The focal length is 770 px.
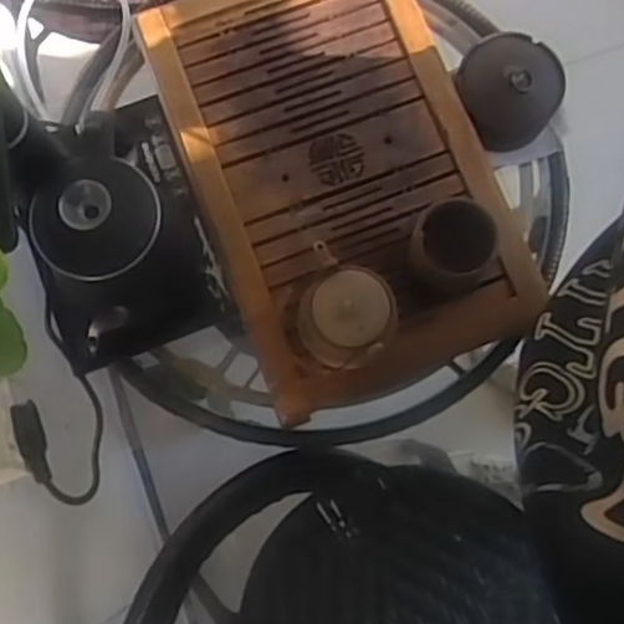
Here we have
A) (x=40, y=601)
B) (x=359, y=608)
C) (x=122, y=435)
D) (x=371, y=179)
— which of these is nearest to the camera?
(x=371, y=179)

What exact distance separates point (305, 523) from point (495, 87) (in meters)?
0.566

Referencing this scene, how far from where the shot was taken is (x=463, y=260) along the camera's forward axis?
71.1 centimetres

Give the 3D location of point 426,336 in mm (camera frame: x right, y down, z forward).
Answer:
(113, 24, 758)

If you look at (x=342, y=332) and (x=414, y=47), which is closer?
(x=342, y=332)

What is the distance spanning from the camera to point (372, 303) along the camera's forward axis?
702 mm

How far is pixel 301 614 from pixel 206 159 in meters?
0.566

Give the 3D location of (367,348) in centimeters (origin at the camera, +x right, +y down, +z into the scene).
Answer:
(5.0, 3.3, 69.3)

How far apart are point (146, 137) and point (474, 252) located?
1.187 feet

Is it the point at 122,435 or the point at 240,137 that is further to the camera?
the point at 122,435

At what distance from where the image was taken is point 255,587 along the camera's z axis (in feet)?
3.161

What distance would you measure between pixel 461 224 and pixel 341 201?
0.436ft

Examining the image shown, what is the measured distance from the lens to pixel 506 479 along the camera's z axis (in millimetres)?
1264

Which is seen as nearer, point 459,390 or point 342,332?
point 342,332

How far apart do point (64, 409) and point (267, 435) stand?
21.5cm

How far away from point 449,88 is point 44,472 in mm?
550

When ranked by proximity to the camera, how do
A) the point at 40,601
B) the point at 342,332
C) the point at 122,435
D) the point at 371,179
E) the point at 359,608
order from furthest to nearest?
the point at 122,435 → the point at 40,601 → the point at 359,608 → the point at 371,179 → the point at 342,332

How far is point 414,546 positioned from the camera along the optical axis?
0.969 metres

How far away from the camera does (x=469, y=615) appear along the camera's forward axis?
94.8 cm

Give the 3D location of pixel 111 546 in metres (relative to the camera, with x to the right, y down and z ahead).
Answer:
(-0.337, 0.393, 1.293)

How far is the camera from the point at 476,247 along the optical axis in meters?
0.713

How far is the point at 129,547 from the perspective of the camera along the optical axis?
1.309 metres

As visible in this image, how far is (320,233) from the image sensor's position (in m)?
0.779
